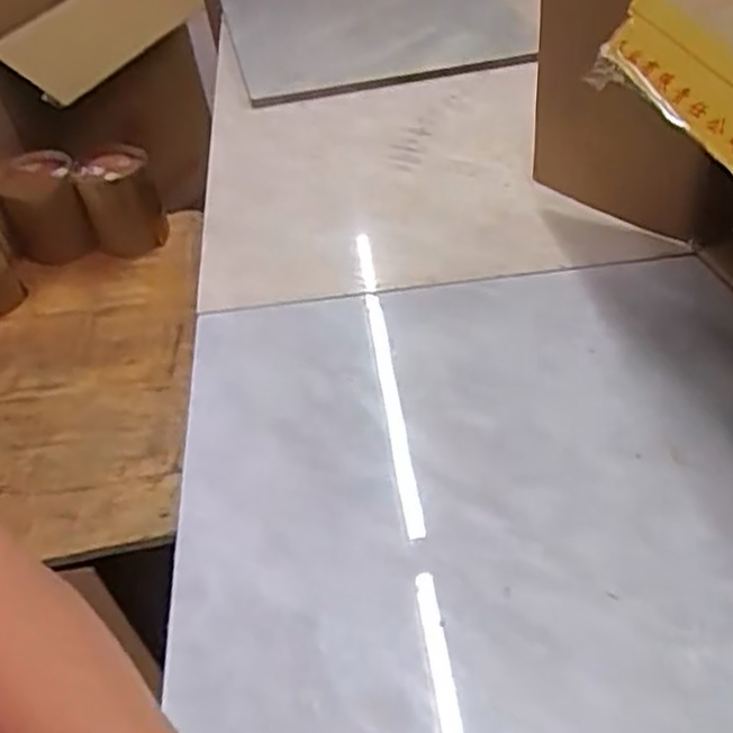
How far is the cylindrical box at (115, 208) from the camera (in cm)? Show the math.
Edges: (103, 148), (139, 256)
Physical size ≈ 14.0 cm
Apparent size = sqrt((139 - 103)^2 + (256 - 148)^2) = 114 px
Focal length ≈ 810 px
Depth = focal length * physical size / apparent size = 810 * 14.0 / 114 = 99.5 cm
